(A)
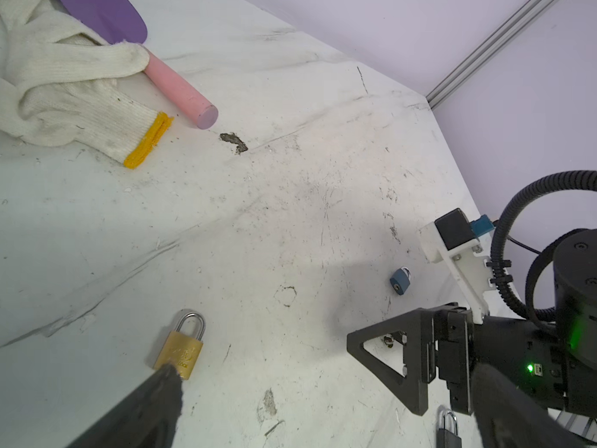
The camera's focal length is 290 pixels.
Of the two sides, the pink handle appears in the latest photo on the left.
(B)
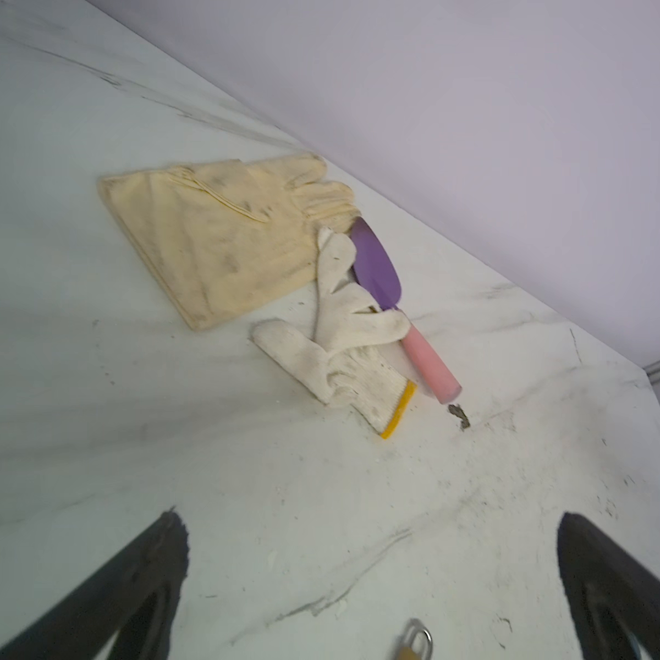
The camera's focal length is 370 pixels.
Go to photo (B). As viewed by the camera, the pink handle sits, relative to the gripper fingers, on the right.
